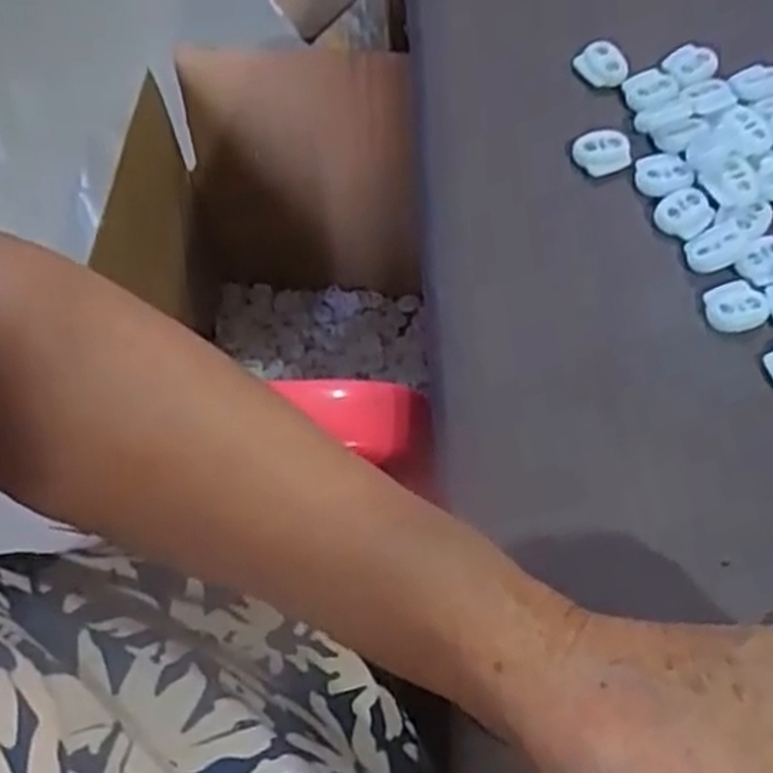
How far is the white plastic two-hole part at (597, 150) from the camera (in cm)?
36.0
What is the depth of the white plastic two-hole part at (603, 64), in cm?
37.9
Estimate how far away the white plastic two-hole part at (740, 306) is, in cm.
32.7
